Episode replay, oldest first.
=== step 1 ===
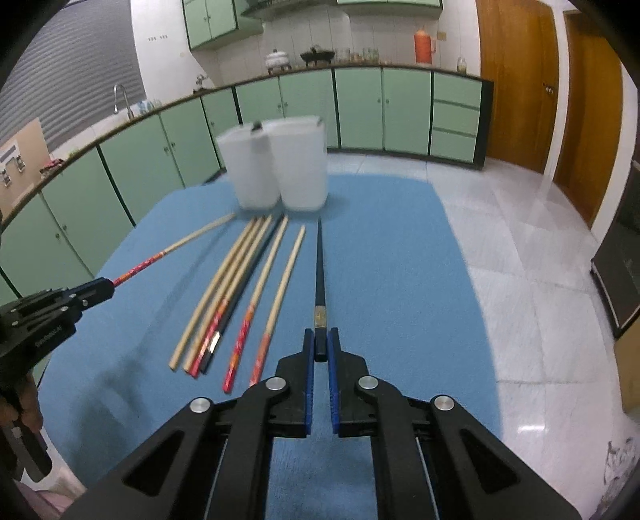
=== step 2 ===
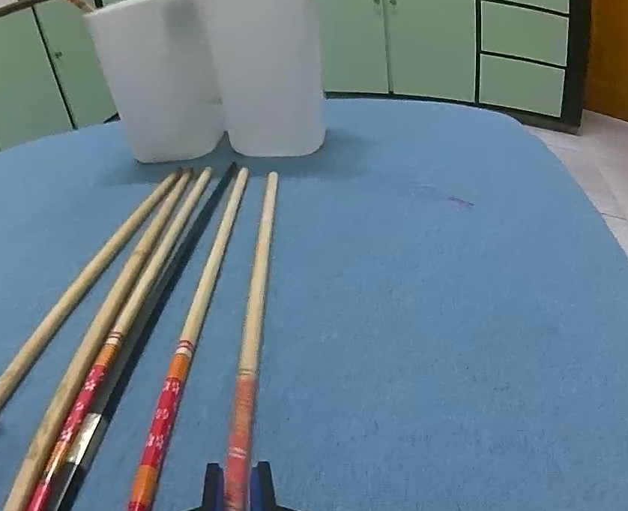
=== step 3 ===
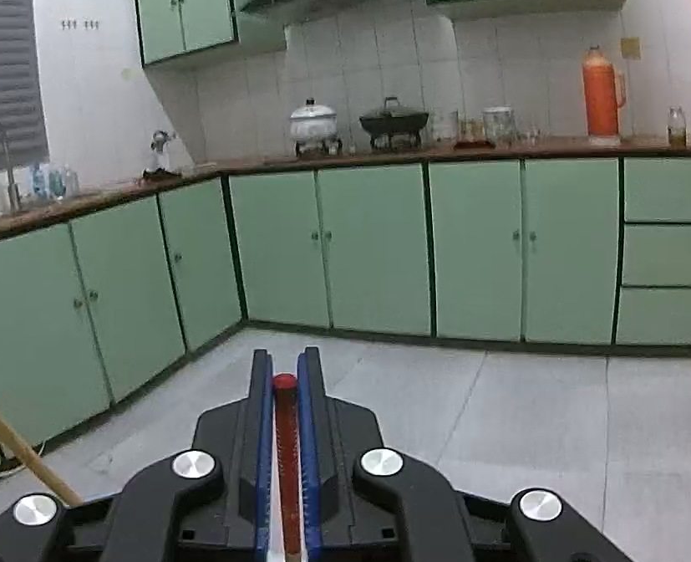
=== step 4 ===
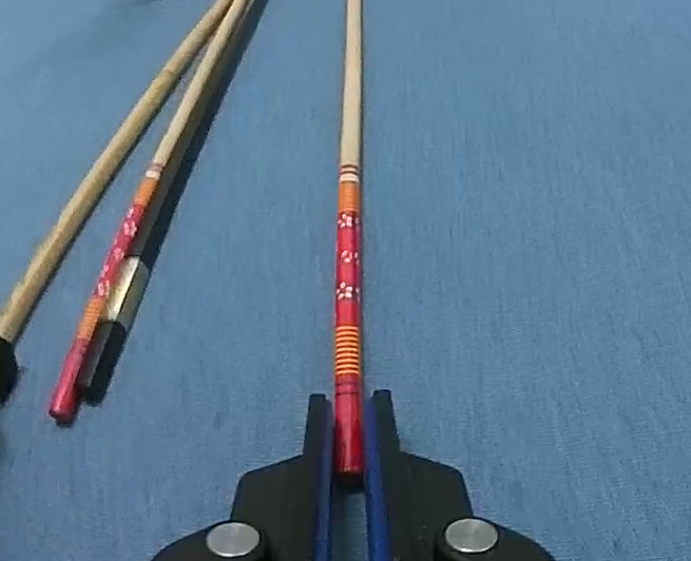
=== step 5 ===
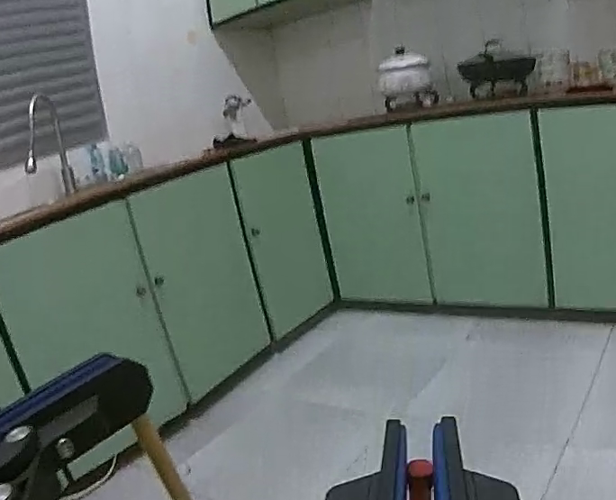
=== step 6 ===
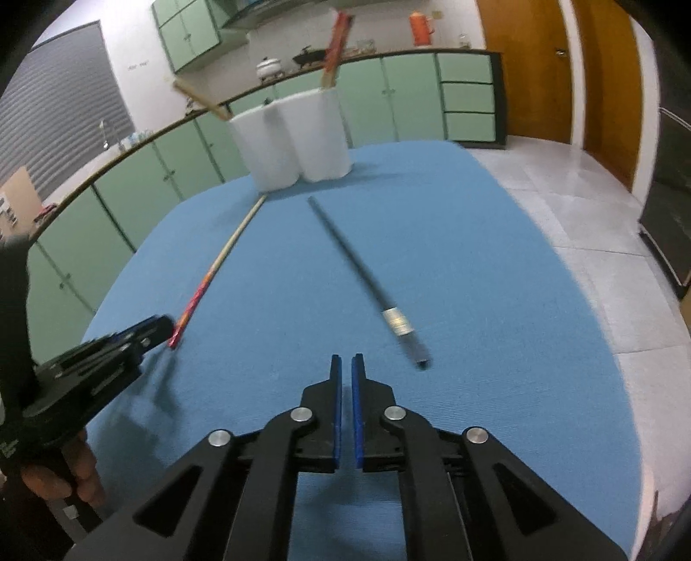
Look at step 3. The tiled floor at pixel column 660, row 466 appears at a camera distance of 1.2 m.
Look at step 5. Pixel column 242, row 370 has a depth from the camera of 2.0 m.
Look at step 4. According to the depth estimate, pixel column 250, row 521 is 0.1 m from the camera.
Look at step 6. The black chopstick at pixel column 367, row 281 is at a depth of 0.2 m.
